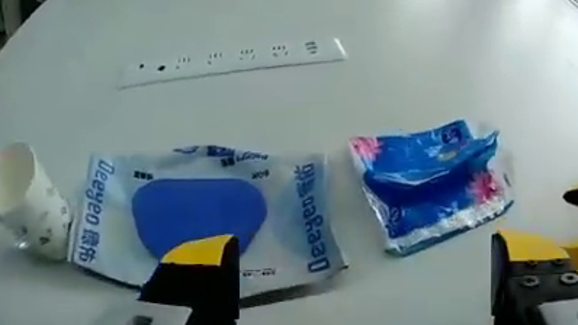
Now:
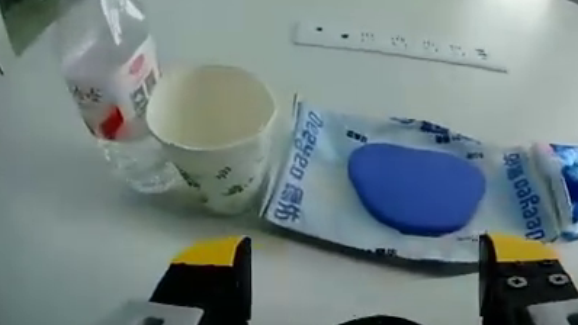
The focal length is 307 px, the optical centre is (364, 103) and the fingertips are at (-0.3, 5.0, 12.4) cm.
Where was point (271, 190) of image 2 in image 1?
[73, 237]
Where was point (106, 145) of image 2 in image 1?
out of view
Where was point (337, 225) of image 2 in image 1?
[123, 263]
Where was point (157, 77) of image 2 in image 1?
out of view
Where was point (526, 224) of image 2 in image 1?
[311, 251]
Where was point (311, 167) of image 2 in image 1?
[105, 212]
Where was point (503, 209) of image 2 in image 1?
[285, 235]
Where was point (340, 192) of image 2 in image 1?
[126, 232]
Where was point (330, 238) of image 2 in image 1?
[115, 276]
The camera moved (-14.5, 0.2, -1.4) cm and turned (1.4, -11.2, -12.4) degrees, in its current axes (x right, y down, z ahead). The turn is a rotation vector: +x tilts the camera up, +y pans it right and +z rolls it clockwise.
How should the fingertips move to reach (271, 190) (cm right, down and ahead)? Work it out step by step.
Match in image 1: (73, 237)
Lens distortion: too large to triangulate
Estimated depth ≈ 18.4 cm
Right of the camera ≈ -6.0 cm
Down from the camera ≈ 5.5 cm
From the fingertips = (right, down, depth) - fingertips = (-6.0, 5.5, 18.4) - (-0.3, 5.0, 12.4) = (-5.7, 0.5, 6.0) cm
Between the fingers? no
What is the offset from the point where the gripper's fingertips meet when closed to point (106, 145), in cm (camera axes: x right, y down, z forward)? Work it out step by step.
Match in image 1: out of view, so can't triangulate
Estimated depth ≈ 13.5 cm
Right of the camera ≈ -15.6 cm
Down from the camera ≈ 2.5 cm
From the fingertips = (right, down, depth) - fingertips = (-15.6, 2.5, 13.5) - (-0.3, 5.0, 12.4) = (-15.3, -2.5, 1.1) cm
Between the fingers? no
